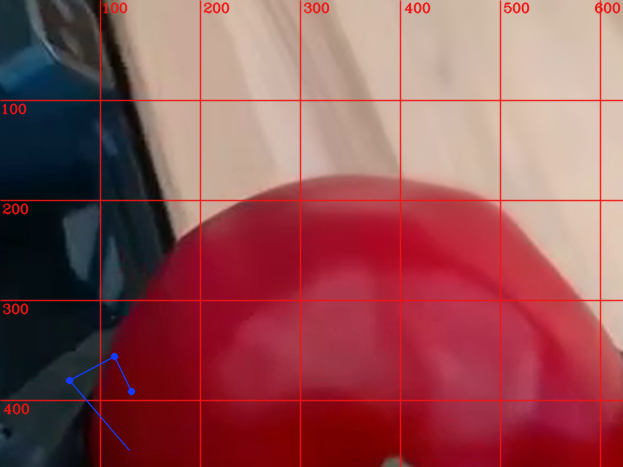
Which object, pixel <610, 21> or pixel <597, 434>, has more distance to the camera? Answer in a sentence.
Comparing how far pixel <610, 21> and pixel <597, 434> are from the camera, the farther is pixel <610, 21>.
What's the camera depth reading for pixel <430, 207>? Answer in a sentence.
Looking through the camera, pixel <430, 207> is about 8.1 cm away.
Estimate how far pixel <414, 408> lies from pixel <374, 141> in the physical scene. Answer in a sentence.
distance from pixel <374, 141> to pixel <414, 408> is roughly 22.7 cm
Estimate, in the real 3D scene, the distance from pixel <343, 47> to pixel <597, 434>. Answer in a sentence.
Pixel <343, 47> and pixel <597, 434> sit about 24.8 cm from each other.
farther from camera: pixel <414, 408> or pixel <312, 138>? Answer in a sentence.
Of the pair pixel <414, 408> and pixel <312, 138>, the one farther out is pixel <312, 138>.
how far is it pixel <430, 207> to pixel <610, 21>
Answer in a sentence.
The distance from pixel <430, 207> to pixel <610, 21> is 22.4 cm.
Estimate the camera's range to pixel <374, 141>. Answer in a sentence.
The camera is separated from pixel <374, 141> by 28.6 cm.
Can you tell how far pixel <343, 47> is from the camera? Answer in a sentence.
Pixel <343, 47> lies at roughly 29.9 cm from the camera.
